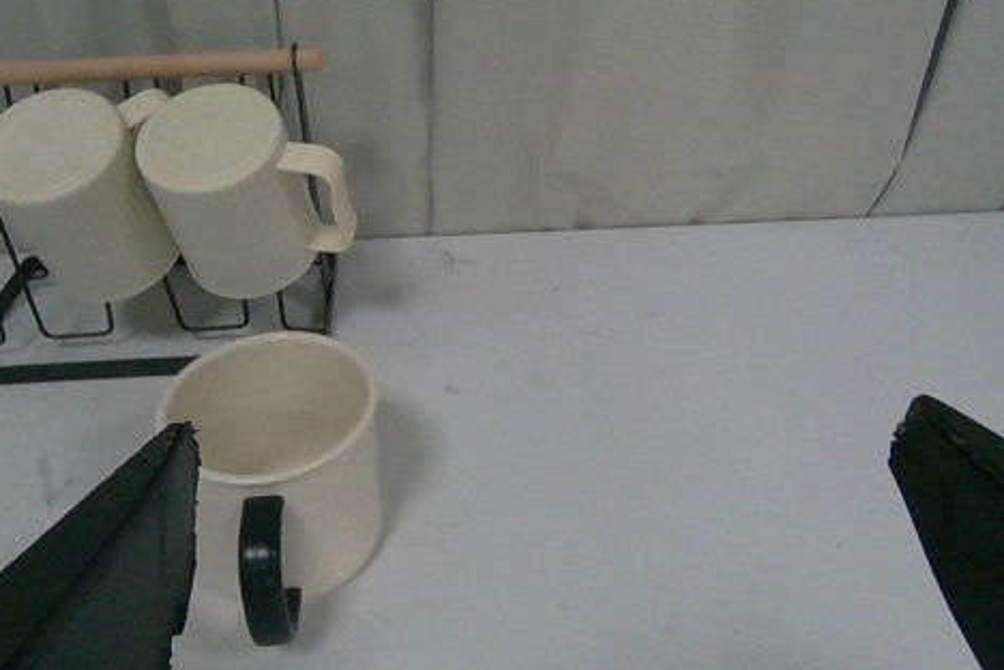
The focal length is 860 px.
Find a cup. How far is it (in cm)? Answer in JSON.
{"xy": [277, 406], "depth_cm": 43.2}
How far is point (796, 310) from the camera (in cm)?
56.5
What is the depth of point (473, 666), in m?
0.353
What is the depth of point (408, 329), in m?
0.554
